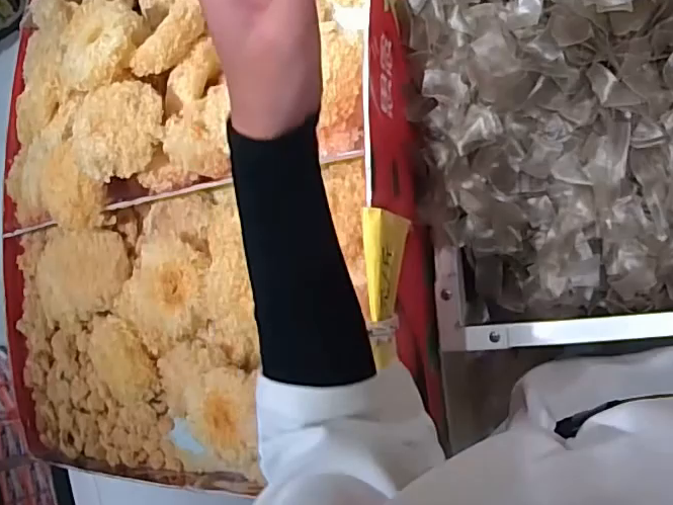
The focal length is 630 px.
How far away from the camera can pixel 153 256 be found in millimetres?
847

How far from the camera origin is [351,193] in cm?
70.1

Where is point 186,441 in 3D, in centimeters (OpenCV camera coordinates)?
(-25.4, 28.2, 94.2)

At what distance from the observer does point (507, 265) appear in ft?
2.193

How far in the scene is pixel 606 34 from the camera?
1.693 feet

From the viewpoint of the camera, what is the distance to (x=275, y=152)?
0.331 meters

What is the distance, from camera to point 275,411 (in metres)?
0.422

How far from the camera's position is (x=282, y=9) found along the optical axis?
0.259 m

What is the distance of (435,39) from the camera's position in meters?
0.640

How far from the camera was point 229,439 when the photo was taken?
765 mm
